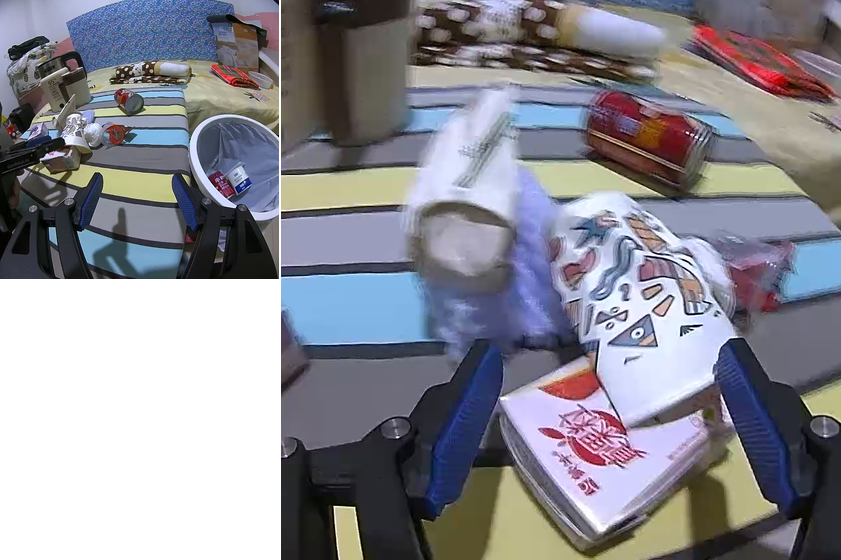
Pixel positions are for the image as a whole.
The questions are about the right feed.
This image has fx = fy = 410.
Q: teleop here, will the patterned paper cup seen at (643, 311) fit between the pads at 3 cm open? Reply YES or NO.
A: NO
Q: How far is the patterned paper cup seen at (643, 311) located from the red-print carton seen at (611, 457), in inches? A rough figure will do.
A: 2 in
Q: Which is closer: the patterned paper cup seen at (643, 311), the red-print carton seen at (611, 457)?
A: the red-print carton
